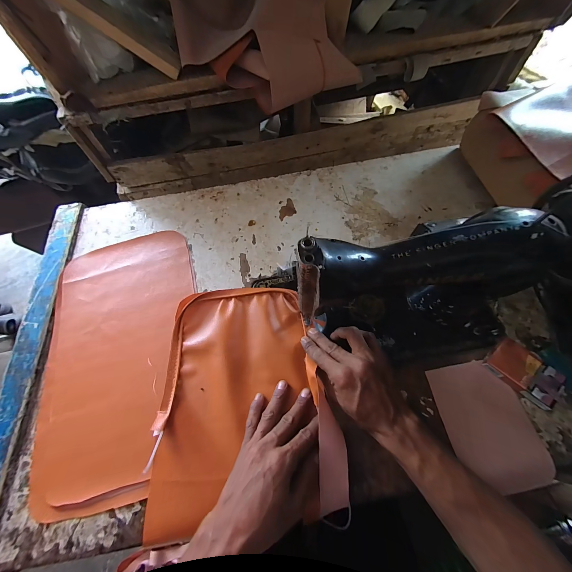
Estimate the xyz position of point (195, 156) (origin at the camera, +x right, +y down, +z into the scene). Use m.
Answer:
(-0.218, -0.311, 0.589)

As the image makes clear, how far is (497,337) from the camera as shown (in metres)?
0.370

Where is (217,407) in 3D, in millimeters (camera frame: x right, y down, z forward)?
(-98, 174, 353)

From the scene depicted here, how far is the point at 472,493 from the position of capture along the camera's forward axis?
0.256 meters

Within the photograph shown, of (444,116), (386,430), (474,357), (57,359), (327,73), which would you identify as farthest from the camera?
(444,116)

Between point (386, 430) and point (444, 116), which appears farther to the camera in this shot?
point (444, 116)

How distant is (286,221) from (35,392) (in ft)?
1.629

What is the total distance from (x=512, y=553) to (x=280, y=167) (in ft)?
2.444

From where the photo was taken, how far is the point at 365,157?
2.225 ft

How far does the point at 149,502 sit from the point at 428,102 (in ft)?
4.060

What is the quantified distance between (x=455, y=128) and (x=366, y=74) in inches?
13.33

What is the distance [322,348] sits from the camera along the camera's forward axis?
35.7 centimetres

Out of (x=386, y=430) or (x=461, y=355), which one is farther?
(x=461, y=355)

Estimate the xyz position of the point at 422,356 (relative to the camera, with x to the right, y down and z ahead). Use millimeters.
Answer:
(207, 107, 372)

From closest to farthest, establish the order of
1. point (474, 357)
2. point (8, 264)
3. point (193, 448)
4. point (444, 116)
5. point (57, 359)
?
1. point (193, 448)
2. point (474, 357)
3. point (57, 359)
4. point (444, 116)
5. point (8, 264)

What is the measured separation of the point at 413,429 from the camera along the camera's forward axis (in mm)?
289

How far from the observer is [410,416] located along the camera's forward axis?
0.971ft

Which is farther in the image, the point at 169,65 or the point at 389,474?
the point at 169,65

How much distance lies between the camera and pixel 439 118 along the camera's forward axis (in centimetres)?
62.5

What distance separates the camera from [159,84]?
0.449 m

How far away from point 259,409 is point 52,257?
1.629 ft

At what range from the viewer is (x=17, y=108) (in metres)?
0.707

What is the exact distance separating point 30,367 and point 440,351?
2.096ft
